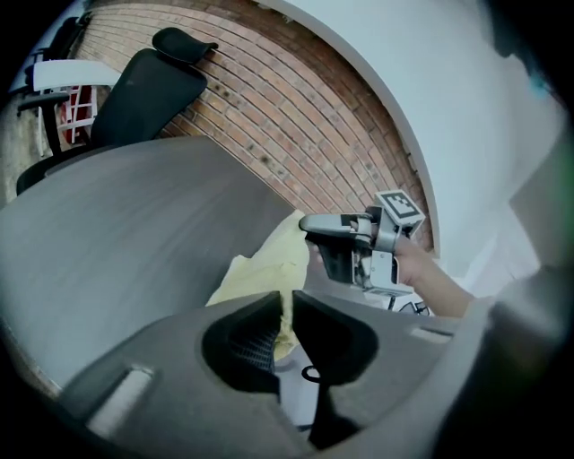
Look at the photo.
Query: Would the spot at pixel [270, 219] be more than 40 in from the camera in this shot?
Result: no
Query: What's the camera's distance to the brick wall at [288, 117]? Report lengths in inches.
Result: approx. 19.8 in
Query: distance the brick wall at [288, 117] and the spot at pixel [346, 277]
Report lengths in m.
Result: approx. 0.637 m
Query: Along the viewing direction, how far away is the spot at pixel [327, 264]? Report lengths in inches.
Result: approx. 8.1 in
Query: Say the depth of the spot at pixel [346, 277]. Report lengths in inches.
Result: approx. 7.5 in
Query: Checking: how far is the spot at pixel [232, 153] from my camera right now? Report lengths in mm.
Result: approx. 586 mm
